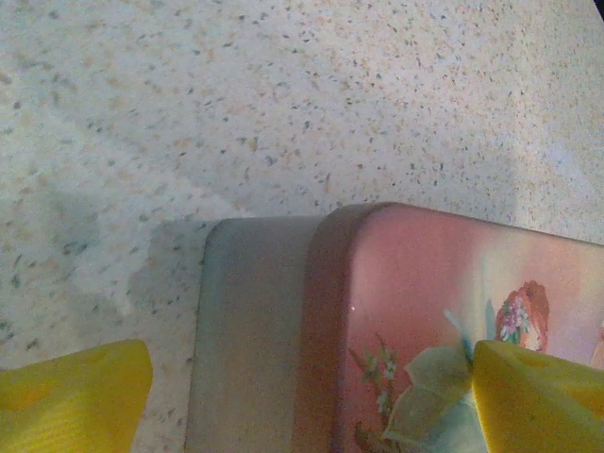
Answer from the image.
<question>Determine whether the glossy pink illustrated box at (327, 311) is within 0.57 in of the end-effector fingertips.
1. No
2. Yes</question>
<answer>1</answer>
